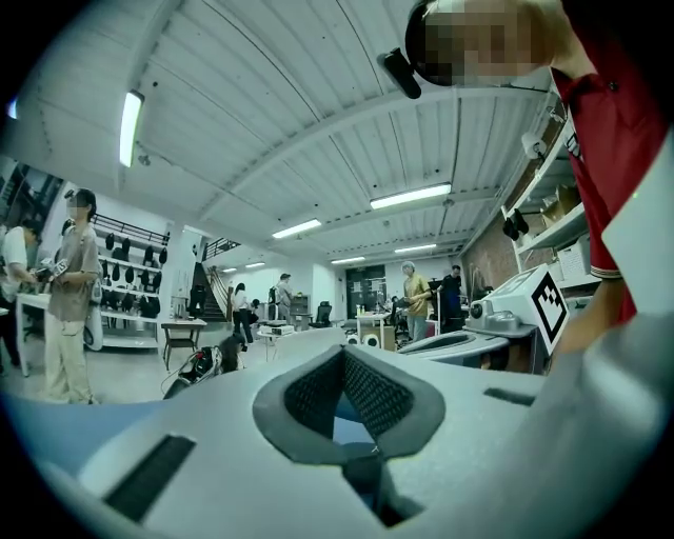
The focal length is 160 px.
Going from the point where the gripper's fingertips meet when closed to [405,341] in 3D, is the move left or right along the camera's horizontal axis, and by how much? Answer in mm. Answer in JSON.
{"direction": "right", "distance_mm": 1689}

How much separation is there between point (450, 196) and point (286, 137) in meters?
2.98

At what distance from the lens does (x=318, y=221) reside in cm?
289.8

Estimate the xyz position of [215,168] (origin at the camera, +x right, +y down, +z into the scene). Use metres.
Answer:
(-1.902, -1.516, 1.858)

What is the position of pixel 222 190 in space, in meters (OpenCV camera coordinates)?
(-1.881, -1.252, 2.100)

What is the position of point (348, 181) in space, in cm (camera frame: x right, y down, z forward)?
(15.1, -142.2, 245.8)

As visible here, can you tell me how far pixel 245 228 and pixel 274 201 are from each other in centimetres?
152.6

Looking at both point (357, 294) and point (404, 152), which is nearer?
point (404, 152)

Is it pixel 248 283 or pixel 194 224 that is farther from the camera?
pixel 248 283

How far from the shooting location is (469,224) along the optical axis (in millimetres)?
3594

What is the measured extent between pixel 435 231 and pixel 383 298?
2632mm

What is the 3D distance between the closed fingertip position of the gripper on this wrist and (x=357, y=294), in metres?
5.38

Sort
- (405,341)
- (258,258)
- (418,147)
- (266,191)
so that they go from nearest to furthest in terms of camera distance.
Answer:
(418,147), (266,191), (405,341), (258,258)

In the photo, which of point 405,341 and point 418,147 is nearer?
point 418,147

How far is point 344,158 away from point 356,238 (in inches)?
113.90

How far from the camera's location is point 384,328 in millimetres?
3274

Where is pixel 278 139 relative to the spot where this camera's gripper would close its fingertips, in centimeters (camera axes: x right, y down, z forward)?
(-76.4, -165.6, 150.2)

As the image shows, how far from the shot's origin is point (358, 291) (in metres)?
5.38

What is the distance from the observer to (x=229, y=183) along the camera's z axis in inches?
87.58

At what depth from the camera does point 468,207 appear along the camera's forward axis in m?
2.89

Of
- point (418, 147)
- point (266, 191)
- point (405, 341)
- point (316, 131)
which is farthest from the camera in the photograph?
point (405, 341)

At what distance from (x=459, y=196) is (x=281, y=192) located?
336.0 centimetres

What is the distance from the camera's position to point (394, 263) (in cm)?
519.2

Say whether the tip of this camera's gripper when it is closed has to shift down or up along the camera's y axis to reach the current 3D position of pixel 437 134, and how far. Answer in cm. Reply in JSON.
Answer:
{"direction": "up", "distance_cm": 171.6}

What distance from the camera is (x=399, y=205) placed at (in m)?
3.08

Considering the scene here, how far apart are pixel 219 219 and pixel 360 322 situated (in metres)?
4.15

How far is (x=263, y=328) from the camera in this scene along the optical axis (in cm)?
175.1
